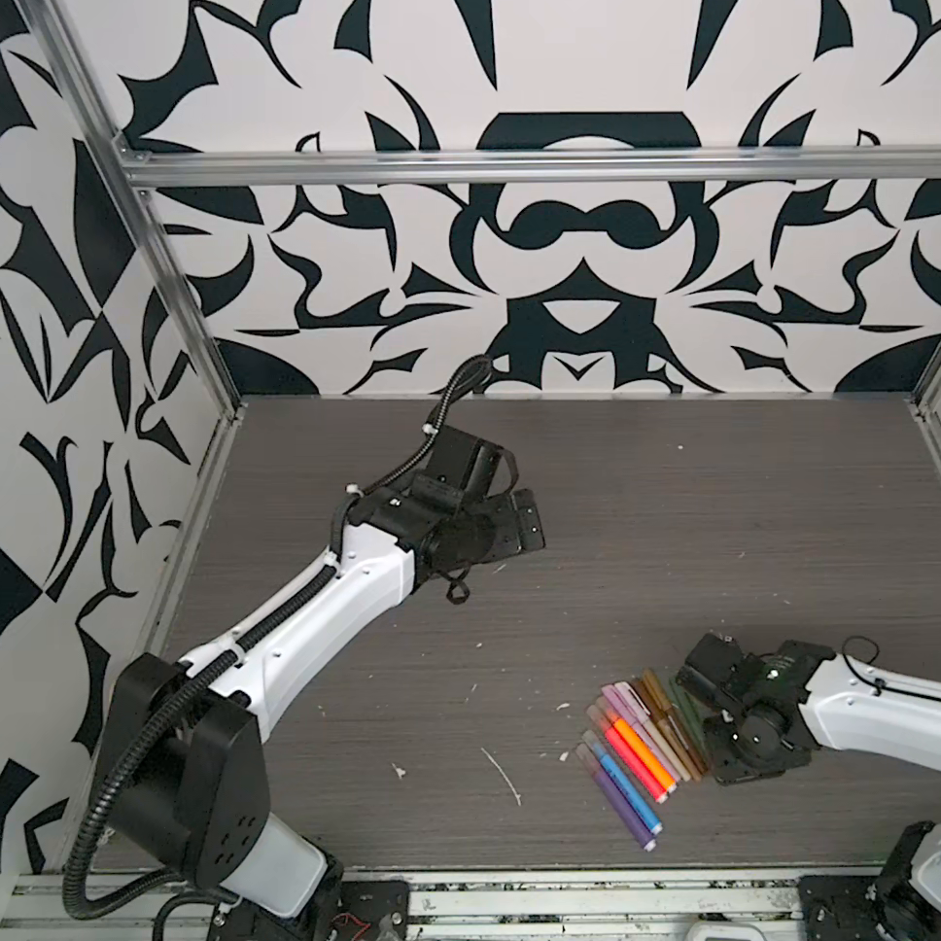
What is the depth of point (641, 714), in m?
0.882
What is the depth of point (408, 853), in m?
0.803
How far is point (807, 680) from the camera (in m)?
0.609
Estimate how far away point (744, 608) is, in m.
0.998
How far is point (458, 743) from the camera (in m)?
0.878
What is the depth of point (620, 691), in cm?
90.1
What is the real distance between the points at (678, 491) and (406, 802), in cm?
58.3
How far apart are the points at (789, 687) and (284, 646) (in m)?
0.401
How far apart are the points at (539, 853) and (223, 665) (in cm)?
49.2
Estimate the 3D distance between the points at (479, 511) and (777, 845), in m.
0.488
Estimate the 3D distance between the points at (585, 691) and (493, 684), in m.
0.115
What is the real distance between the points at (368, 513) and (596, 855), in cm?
47.4
